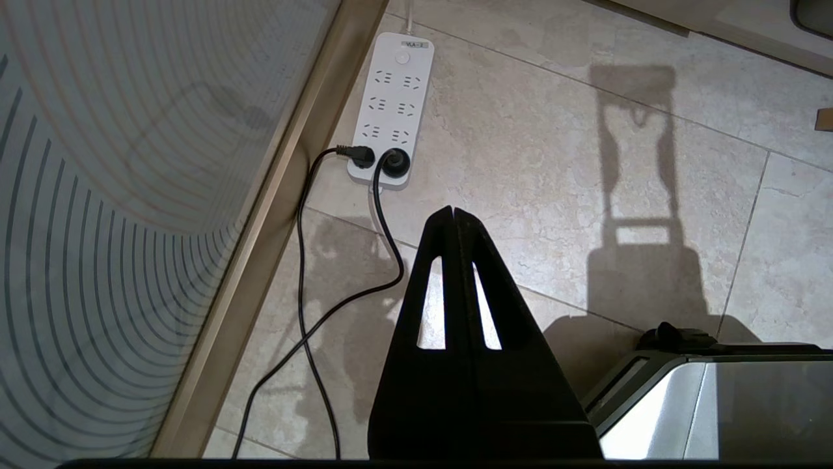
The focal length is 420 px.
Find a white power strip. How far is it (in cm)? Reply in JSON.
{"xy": [403, 53], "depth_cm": 61.3}
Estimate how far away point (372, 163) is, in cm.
58.3
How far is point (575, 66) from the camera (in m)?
0.65
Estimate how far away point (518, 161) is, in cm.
63.0
